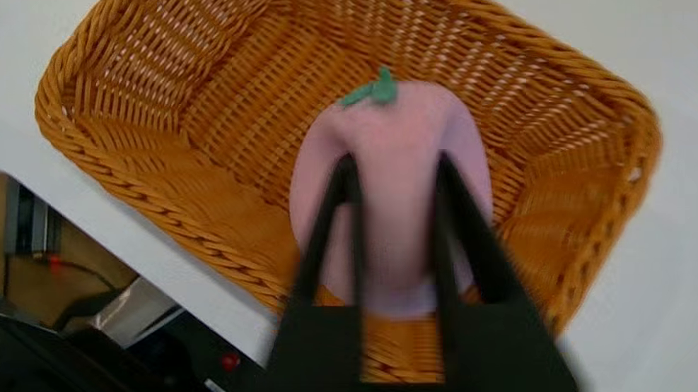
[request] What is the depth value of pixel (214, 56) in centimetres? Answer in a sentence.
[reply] The depth is 31.1cm.
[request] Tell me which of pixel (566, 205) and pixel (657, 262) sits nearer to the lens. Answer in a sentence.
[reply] Pixel (566, 205) is closer.
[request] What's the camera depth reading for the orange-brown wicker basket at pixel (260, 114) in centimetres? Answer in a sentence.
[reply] I'd estimate 30.9cm.
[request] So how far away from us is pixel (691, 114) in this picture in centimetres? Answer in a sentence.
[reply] I'd estimate 30.3cm.
